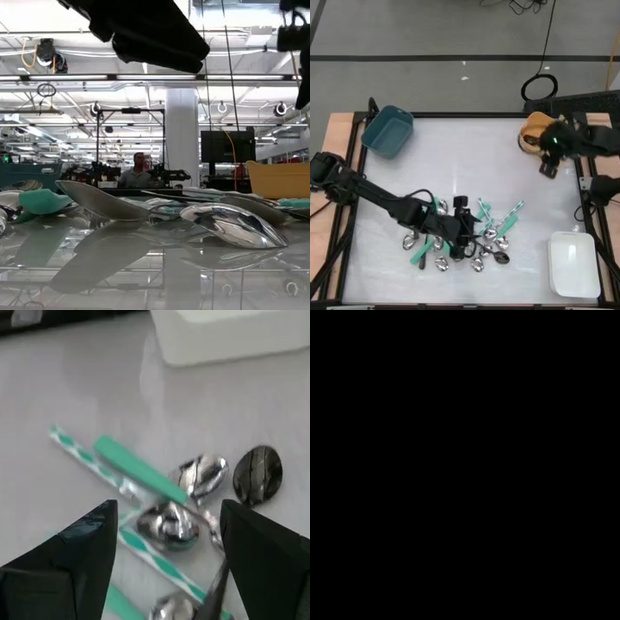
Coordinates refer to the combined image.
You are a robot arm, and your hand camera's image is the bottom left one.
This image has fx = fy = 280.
Before grasping, in my camera's picture, do I need to go up or down to point straight at the silver spoon bowl at (165, 526)? Down.
Along the approach direction, how far must the gripper still advance to reach the silver spoon bowl at (165, 526)? 9.2 cm.
